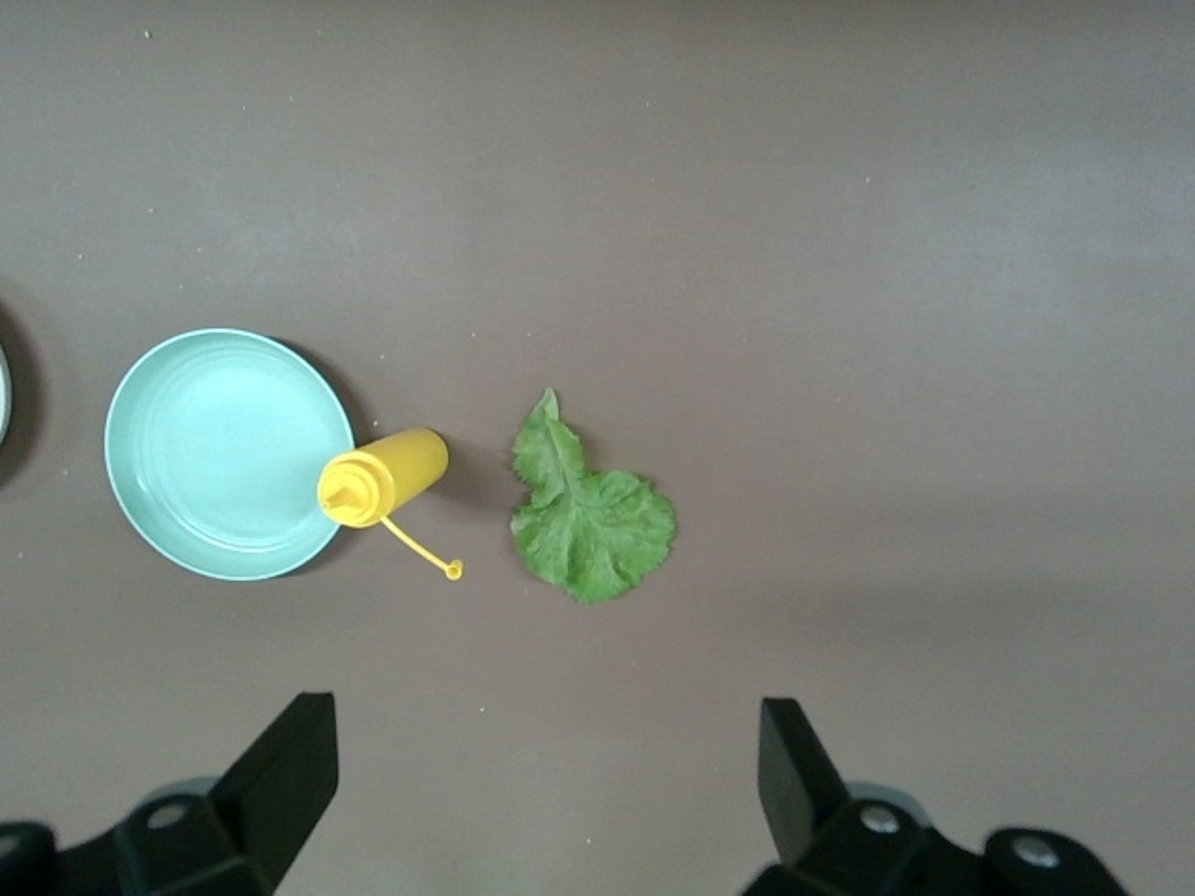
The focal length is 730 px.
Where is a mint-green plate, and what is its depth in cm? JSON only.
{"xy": [226, 428], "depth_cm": 57.5}
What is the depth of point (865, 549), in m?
0.576
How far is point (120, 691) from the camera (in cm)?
62.1
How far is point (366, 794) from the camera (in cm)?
62.8
